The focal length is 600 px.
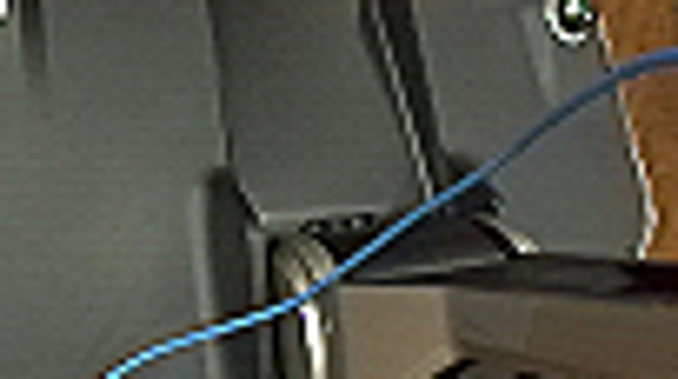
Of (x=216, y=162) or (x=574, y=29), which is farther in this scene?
(x=574, y=29)

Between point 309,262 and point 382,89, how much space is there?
235mm

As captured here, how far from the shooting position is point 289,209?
47.0 cm

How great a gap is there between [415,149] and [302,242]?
198 millimetres

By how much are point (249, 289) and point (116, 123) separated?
0.483ft

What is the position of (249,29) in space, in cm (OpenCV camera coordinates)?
(-7.7, -13.6, 50.4)

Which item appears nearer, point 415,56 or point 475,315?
point 475,315

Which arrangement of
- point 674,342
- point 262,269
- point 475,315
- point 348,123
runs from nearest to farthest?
point 674,342 → point 475,315 → point 262,269 → point 348,123

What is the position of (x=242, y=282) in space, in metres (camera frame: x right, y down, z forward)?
(-0.063, 0.060, 0.385)

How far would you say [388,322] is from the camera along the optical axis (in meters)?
0.313

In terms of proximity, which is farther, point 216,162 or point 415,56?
point 415,56

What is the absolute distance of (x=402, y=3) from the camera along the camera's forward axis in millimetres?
549

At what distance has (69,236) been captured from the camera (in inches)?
14.68

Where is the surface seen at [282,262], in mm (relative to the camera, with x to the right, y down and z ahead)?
(-36, 45, 372)

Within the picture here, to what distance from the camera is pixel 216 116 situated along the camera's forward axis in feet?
1.415

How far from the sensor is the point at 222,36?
1.606 feet

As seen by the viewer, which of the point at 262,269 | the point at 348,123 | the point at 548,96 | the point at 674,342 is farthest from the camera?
the point at 548,96

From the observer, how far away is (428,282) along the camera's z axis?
0.304 metres

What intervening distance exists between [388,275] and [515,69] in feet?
1.021

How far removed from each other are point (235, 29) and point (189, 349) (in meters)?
0.265

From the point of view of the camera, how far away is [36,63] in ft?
1.255

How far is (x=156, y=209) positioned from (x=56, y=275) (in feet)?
0.252

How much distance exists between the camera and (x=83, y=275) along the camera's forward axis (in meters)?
0.371
